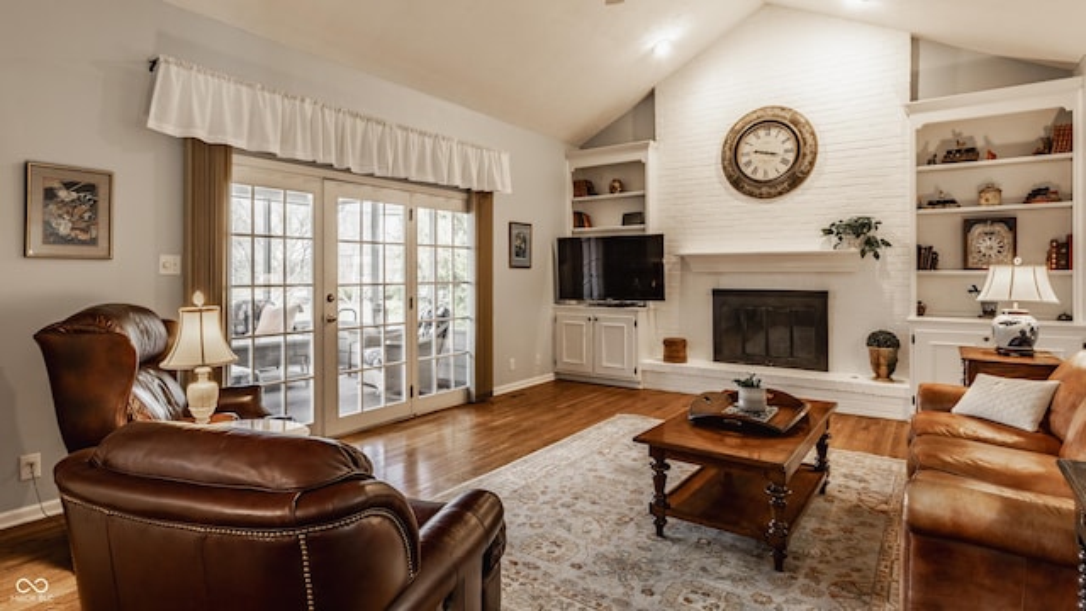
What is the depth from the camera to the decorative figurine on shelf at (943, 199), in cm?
505.1
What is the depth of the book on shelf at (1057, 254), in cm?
459.8
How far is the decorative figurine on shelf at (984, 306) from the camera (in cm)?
492.6
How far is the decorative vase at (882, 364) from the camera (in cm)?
518.0
